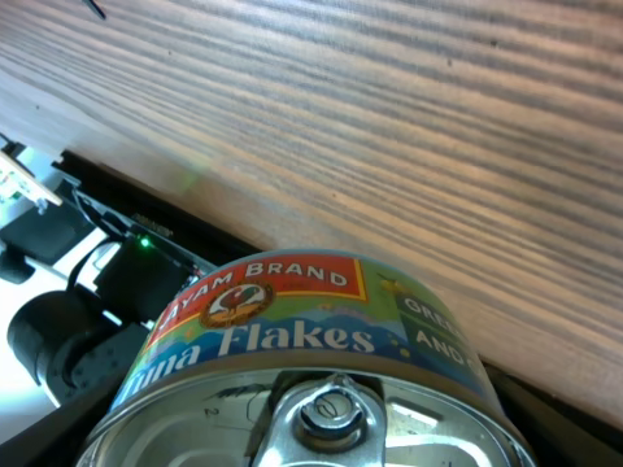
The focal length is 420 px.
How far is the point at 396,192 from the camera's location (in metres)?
0.149

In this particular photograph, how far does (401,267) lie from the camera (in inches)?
7.94

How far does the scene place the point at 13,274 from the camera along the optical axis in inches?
88.16

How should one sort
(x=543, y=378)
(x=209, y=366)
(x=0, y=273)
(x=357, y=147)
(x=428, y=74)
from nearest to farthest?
(x=209, y=366), (x=428, y=74), (x=357, y=147), (x=543, y=378), (x=0, y=273)

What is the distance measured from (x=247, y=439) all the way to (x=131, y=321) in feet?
0.878

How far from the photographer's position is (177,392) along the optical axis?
64mm

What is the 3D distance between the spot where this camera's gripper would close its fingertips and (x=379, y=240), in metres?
0.104

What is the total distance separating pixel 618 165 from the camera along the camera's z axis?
0.300 feet

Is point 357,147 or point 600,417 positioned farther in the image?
point 600,417

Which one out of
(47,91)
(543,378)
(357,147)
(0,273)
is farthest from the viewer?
(0,273)

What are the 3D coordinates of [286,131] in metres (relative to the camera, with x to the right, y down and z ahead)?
(-0.009, -0.037, 0.154)

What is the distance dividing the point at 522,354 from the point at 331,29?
18.7cm

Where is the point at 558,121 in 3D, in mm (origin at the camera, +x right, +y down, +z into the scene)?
(53, -24, 90)

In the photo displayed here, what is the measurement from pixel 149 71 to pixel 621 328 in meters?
0.201

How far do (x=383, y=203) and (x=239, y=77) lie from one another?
6.8 centimetres

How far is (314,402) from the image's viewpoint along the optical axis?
2.62 inches

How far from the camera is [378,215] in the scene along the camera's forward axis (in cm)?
17.1

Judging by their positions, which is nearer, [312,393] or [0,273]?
[312,393]

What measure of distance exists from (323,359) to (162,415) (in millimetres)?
30

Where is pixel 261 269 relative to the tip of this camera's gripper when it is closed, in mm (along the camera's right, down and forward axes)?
(-9, -28, -14)

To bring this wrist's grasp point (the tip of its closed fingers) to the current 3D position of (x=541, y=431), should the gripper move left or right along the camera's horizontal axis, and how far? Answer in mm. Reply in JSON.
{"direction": "right", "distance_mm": 37}

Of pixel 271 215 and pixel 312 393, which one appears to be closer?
pixel 312 393

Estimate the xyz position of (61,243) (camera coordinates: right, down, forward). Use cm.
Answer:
(-139.2, 5.4, 232.7)

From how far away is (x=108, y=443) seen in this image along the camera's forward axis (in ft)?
0.227

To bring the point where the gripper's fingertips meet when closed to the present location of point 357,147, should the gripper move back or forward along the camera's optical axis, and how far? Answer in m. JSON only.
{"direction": "forward", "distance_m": 0.044}

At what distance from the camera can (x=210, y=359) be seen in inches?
2.49

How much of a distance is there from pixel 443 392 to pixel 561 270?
9.6 centimetres
